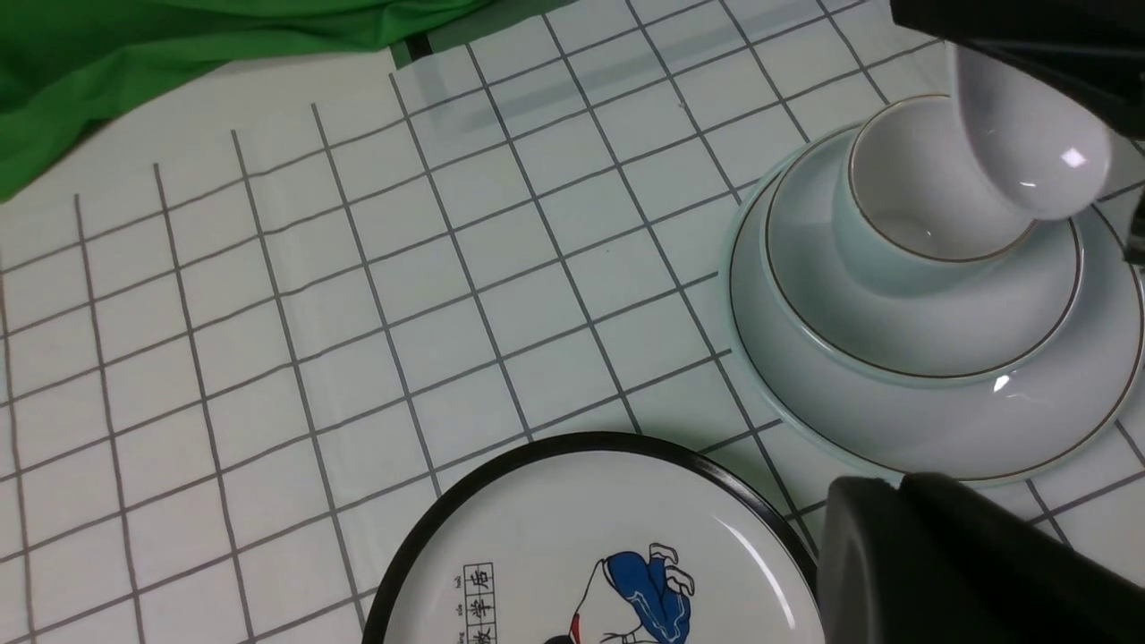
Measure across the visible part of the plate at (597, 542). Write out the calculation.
True size ≈ 16.0 cm
Opposite edges: (407, 538), (797, 538)
Size in the image = 797 - 407 = 390 px
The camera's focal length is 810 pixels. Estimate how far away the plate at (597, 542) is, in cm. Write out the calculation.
Distance from the camera = focal length * true size / size in the image = 810 * 16.0 / 390 = 33.2 cm
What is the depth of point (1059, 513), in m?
0.34
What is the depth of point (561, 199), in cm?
42.5
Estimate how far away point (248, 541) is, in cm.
36.8
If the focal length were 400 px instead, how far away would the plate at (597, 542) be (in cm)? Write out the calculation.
Distance from the camera = focal length * true size / size in the image = 400 * 16.0 / 390 = 16.4 cm
